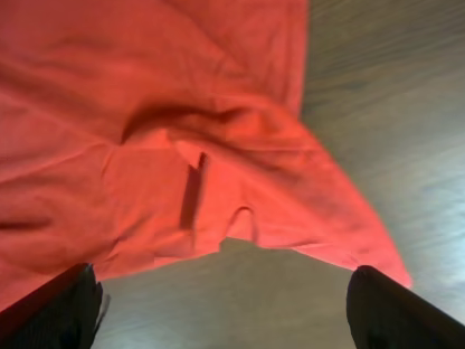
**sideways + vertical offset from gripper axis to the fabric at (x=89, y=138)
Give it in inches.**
Left 5.2 in and down 2.6 in

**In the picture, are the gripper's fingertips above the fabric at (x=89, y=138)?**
No

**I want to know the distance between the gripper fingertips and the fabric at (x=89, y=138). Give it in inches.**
About 11.7 in

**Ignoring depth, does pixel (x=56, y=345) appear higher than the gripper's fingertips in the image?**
No

